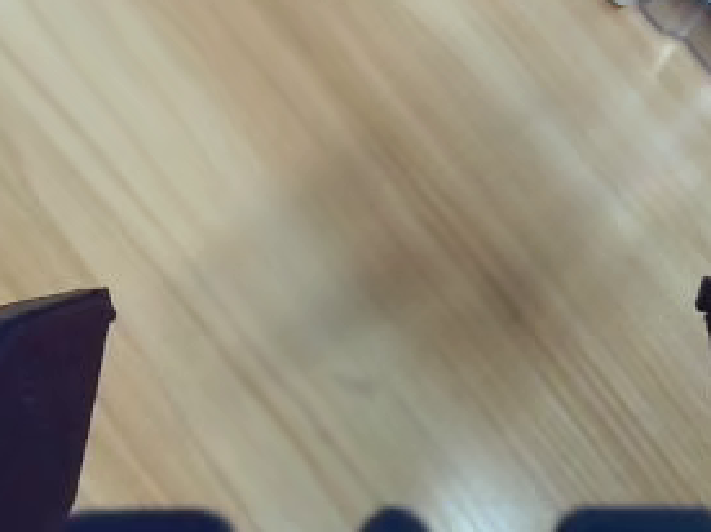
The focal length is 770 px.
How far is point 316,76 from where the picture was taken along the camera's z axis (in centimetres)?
27.1

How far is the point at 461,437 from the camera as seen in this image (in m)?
0.246

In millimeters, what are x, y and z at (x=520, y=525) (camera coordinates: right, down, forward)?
(54, 84, 241)

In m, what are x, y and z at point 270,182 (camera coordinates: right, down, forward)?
(-0.029, -0.028, 0.264)

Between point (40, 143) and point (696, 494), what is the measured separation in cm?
24.8

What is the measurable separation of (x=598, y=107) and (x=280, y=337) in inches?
5.27

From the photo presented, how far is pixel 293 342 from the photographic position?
0.834 ft

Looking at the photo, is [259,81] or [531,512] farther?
[259,81]

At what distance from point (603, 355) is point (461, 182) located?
2.96 inches

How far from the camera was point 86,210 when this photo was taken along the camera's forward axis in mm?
265

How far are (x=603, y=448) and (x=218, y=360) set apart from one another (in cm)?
13.0

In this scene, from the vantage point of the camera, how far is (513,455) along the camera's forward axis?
245mm

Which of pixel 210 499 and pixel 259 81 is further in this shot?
pixel 259 81

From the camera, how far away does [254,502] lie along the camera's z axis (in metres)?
0.245

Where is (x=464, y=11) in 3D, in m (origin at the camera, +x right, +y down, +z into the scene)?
(0.038, -0.088, 0.273)

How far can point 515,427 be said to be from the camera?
0.246 meters

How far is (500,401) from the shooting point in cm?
24.8

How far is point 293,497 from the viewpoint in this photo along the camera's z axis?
24.5 centimetres

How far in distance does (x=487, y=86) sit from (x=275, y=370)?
0.397 feet

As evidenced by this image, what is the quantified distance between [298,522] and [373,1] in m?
0.179
